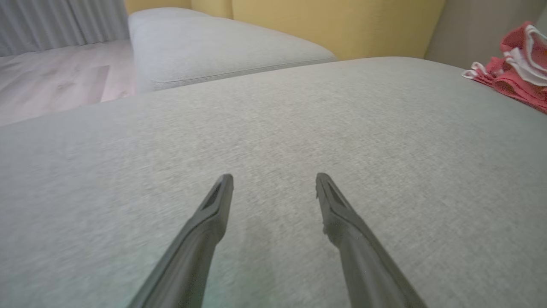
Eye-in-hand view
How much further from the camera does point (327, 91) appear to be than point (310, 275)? Roughly 157 mm.
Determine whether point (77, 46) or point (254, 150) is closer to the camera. Pretty sure it's point (254, 150).
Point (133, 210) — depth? I'd say 117 mm.
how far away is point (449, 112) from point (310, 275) It's about 244 mm.
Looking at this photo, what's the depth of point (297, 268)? Looks like 97 mm.
